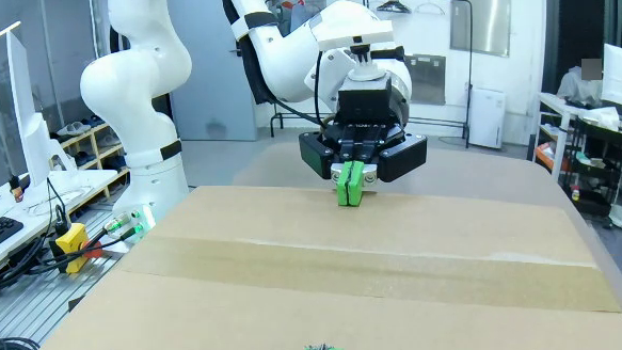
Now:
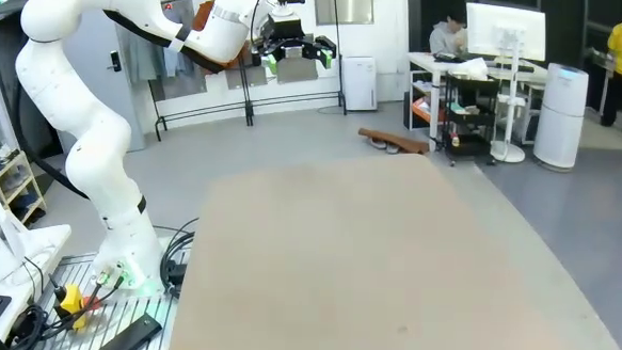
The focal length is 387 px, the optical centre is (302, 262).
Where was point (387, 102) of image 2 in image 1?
[512, 145]
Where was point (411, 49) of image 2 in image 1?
[543, 90]
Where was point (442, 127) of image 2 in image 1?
[563, 178]
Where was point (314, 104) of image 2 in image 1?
[436, 130]
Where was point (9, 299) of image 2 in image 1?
[20, 225]
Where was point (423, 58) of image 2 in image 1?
[554, 99]
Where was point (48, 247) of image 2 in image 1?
[85, 186]
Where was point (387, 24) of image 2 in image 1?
[522, 60]
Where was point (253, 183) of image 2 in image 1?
hidden
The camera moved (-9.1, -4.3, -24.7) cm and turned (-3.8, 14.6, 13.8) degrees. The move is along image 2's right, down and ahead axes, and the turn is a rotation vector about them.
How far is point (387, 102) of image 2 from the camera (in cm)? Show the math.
In image 1: (512, 145)
Lens distortion: too large to triangulate
Estimated depth ≈ 411.6 cm
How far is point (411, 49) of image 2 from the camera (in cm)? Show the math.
In image 1: (543, 90)
Lens distortion: too large to triangulate
Estimated depth ≈ 354.0 cm
